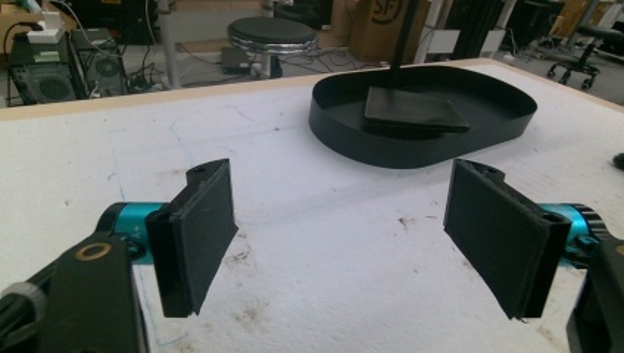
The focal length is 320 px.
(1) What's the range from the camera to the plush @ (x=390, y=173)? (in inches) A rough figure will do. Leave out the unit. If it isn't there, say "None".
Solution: None
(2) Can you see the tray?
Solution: Yes
